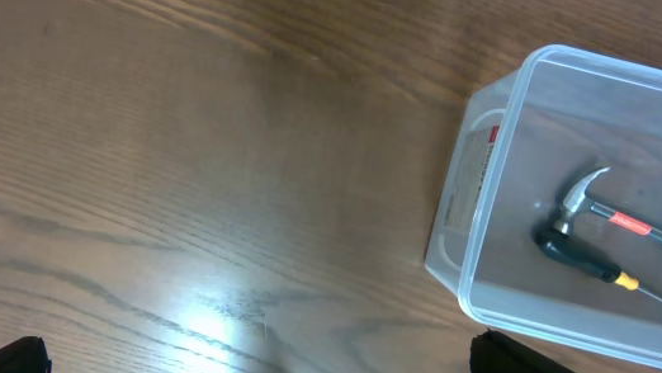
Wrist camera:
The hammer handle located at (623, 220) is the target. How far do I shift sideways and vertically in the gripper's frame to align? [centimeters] 30.9 centimeters right / 9.6 centimeters down
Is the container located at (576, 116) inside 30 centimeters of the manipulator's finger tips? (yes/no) no
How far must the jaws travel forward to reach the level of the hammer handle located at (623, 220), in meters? 0.248 meters
